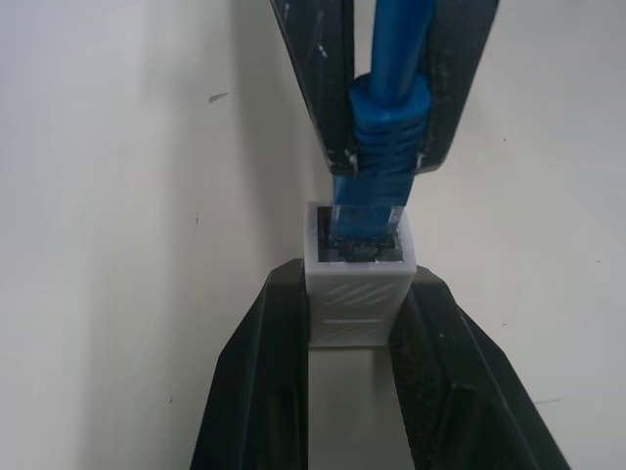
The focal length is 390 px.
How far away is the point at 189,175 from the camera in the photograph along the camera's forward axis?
122 millimetres

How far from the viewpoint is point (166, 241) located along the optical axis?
0.110 metres

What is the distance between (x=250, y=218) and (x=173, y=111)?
5.5 centimetres

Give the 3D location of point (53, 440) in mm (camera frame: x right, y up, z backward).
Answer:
(-59, -46, -87)

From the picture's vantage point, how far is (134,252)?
0.356 ft

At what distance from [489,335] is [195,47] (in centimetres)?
14.5

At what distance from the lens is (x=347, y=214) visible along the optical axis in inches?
2.60

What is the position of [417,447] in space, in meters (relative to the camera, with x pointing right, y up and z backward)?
(0.019, -0.039, -0.070)

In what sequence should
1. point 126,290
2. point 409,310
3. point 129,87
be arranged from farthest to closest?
1. point 129,87
2. point 126,290
3. point 409,310

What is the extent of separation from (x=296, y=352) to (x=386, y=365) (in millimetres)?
37

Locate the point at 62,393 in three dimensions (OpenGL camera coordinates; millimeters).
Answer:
(-60, -38, -91)

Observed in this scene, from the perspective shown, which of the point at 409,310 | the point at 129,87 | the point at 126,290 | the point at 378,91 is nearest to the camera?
the point at 378,91

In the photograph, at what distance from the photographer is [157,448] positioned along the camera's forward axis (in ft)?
0.282

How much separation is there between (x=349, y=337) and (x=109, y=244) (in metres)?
0.073

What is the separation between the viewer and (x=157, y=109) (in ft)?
0.447

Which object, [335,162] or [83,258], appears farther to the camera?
[83,258]

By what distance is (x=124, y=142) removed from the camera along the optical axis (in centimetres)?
12.9

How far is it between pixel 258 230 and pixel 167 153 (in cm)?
4.4

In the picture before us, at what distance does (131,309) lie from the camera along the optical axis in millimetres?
100

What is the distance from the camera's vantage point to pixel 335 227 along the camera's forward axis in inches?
2.74

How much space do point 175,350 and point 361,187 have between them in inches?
2.56

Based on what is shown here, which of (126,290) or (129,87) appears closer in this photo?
(126,290)
